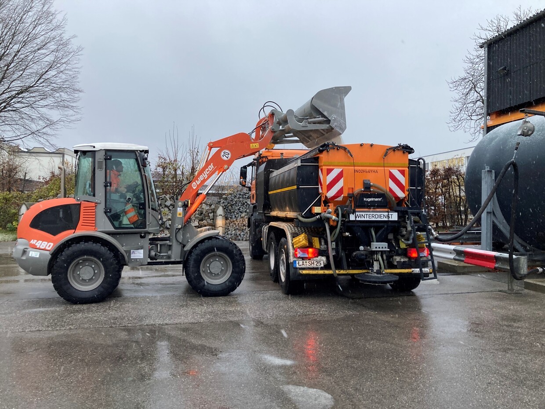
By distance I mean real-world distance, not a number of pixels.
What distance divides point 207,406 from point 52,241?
4.62 metres

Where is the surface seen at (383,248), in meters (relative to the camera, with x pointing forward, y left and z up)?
(6.99, -1.69, -0.67)

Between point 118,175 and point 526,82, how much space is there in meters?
15.6

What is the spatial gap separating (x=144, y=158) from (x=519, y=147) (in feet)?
21.7

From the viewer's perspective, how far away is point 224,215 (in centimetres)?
2008

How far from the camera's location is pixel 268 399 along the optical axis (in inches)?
146

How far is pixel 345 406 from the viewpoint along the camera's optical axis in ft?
11.7

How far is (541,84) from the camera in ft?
52.7

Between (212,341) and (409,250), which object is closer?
(212,341)

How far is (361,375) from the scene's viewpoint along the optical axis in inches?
165

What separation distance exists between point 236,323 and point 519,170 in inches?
227

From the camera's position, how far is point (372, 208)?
7.13 meters

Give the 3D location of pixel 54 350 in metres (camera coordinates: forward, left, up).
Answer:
(4.96, 2.36, -1.58)

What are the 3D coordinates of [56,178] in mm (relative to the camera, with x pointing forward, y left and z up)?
(21422, 10087, 1203)

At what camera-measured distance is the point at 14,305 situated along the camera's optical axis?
23.4 ft

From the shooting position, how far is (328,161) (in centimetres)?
710

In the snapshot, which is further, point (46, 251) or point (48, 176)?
point (48, 176)

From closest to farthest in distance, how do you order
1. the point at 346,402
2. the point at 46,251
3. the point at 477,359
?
the point at 346,402 < the point at 477,359 < the point at 46,251

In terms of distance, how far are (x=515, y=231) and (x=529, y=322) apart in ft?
10.9

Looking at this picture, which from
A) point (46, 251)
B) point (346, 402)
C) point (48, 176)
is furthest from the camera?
point (48, 176)

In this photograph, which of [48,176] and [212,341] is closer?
[212,341]

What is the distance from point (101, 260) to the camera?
7.03 m

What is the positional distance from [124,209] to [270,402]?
4.71m
